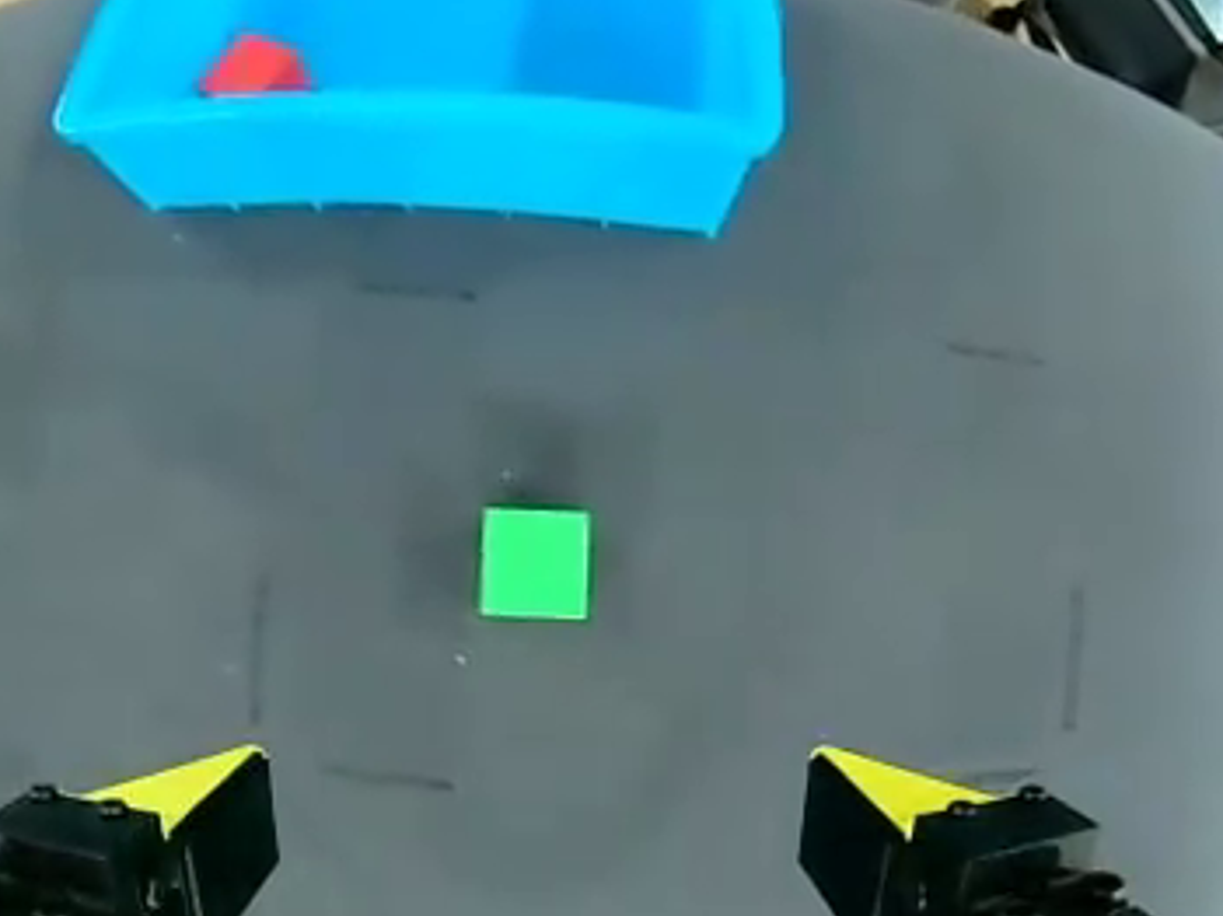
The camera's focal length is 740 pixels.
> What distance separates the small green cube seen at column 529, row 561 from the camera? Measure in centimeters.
19.9
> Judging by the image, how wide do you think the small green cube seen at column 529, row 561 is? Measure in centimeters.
3.0
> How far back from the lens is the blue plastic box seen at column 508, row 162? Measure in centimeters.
20.6
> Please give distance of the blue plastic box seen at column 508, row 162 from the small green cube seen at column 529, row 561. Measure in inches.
4.7
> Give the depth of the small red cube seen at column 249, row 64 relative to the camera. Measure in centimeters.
21.3
